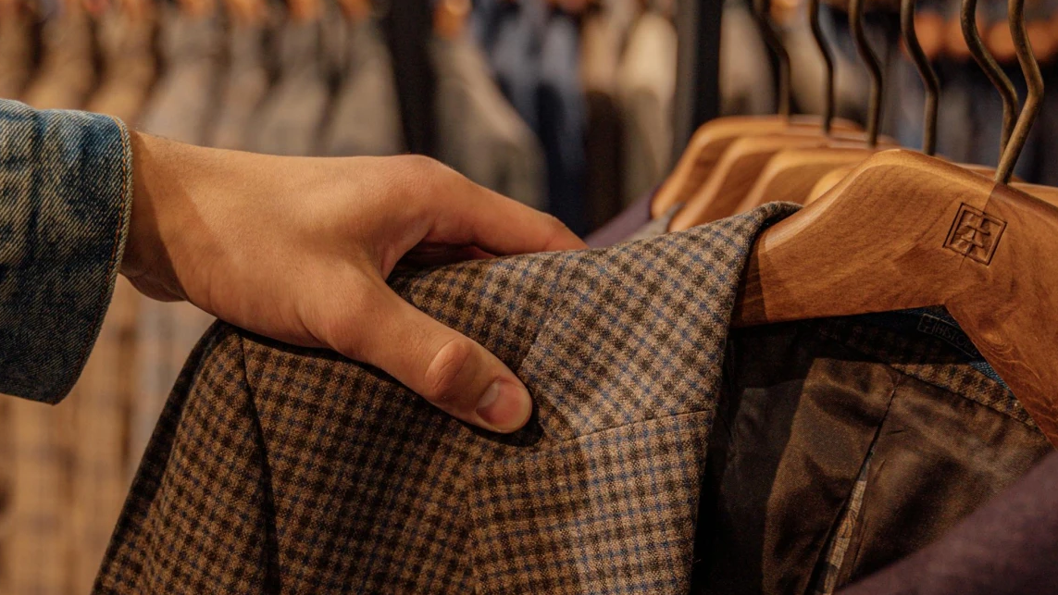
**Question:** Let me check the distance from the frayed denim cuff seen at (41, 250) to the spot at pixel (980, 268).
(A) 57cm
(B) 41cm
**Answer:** B

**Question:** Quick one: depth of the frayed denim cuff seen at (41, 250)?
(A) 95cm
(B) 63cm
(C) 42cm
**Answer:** A

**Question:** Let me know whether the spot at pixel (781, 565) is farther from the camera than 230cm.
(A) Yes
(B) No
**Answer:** B

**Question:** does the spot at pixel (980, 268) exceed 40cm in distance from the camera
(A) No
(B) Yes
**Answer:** B

